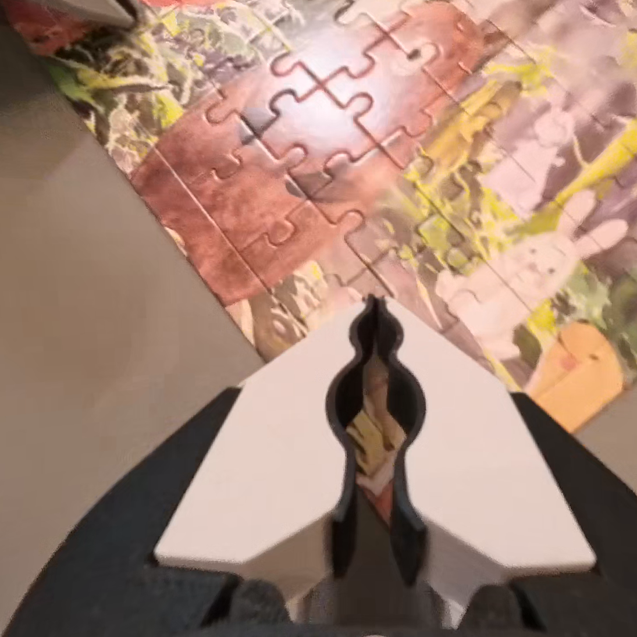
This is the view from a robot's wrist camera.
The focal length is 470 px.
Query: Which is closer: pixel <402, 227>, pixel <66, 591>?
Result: Pixel <66, 591>.
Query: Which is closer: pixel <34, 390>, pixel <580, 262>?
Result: Pixel <580, 262>.
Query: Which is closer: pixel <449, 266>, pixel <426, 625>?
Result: Pixel <426, 625>.
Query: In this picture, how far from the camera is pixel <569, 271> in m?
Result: Close to 0.145 m.
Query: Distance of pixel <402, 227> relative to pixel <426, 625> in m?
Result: 0.125 m
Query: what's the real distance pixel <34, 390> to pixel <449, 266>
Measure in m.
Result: Estimated: 0.149 m.
